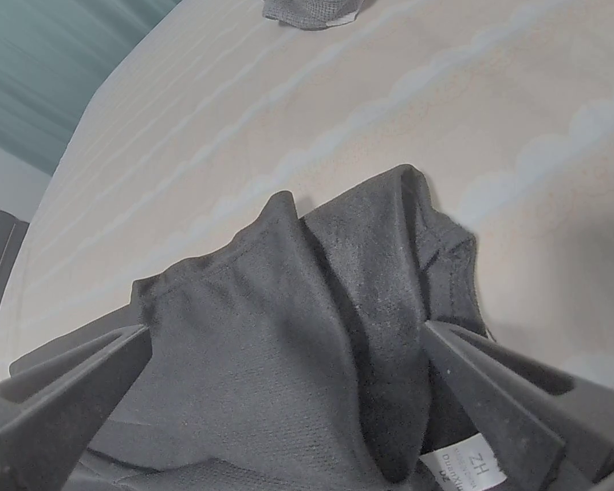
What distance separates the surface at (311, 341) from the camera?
4.4 in.
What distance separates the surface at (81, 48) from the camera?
42.2 in.
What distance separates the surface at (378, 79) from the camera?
6.2 in.
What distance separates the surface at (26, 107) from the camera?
50.7 in.
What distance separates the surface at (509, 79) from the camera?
4.4 in.
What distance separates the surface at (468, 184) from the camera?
4.5 in.
